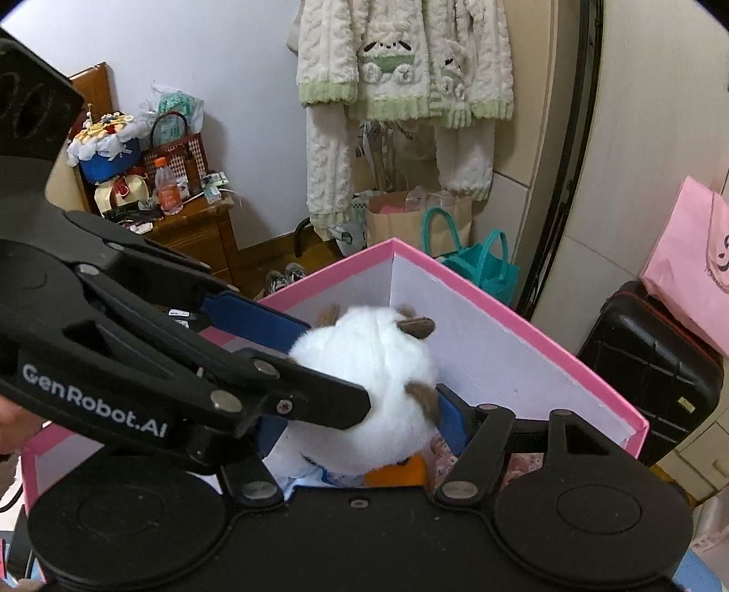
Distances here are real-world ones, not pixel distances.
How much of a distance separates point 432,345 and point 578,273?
2.505 feet

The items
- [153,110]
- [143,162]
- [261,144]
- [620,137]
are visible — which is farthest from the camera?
[261,144]

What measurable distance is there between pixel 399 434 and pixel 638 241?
32.69 inches

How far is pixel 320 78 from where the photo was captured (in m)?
0.564

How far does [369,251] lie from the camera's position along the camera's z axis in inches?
8.88

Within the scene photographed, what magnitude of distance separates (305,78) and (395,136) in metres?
0.652

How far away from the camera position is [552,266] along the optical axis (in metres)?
0.846

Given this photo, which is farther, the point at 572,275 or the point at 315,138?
the point at 572,275

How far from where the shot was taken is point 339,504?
0.180 ft

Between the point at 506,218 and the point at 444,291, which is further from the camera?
the point at 506,218

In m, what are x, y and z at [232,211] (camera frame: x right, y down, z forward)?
(-0.528, -0.437, 1.301)

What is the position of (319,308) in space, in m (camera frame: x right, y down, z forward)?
(-0.026, -0.005, 0.225)

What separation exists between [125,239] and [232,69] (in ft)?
3.989

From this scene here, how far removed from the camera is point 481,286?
83.0cm

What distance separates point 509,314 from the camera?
18.3cm

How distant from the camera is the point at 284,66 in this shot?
100.6 cm

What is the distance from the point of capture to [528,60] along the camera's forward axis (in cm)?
64.7

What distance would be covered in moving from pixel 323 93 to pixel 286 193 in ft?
2.738

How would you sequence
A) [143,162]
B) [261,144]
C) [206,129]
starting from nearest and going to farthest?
[143,162] → [206,129] → [261,144]

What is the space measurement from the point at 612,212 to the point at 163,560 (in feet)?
2.985

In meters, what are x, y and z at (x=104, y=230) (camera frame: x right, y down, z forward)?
(-0.115, -0.039, 0.118)

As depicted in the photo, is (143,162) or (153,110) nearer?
(153,110)

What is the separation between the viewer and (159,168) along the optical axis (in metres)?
0.775
